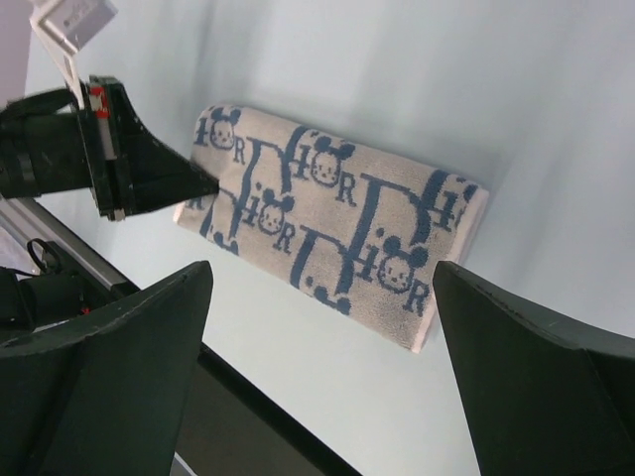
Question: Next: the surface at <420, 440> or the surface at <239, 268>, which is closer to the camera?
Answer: the surface at <420, 440>

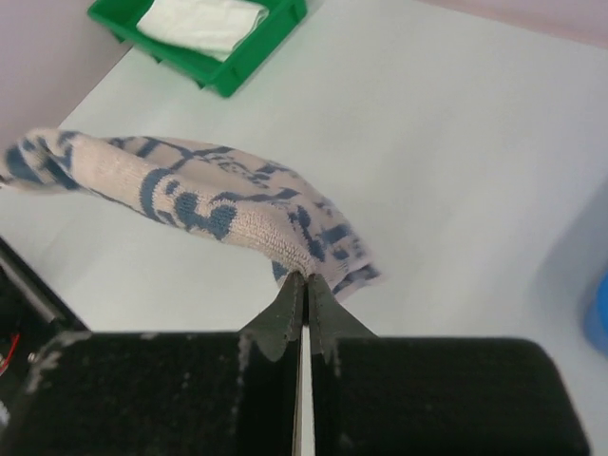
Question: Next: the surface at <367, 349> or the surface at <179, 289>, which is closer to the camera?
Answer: the surface at <367, 349>

